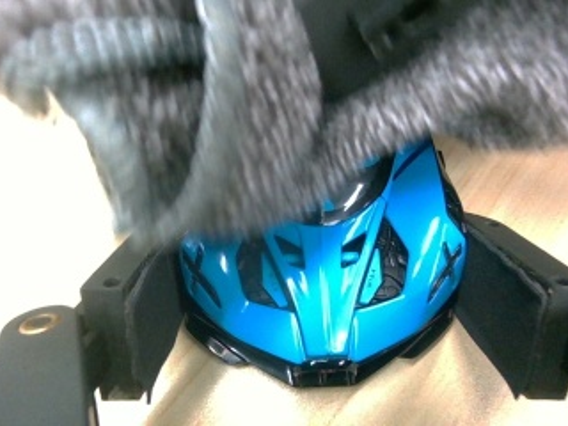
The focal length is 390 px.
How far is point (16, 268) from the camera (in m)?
0.109
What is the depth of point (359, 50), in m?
0.066
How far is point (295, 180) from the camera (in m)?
0.065
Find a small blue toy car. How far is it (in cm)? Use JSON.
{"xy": [320, 299], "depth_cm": 7.6}
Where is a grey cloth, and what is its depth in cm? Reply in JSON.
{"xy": [181, 78], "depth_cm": 5.3}
